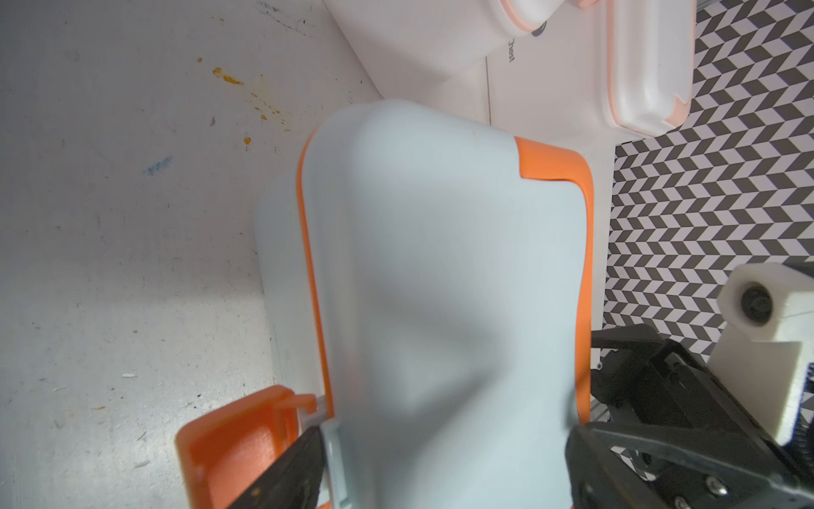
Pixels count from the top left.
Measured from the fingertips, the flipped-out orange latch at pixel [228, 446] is 0.063 meters away.
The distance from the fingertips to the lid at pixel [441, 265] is 0.052 meters.
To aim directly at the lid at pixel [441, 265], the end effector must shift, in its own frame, up.
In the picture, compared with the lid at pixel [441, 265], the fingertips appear lower.
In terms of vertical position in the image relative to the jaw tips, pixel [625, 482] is further down.
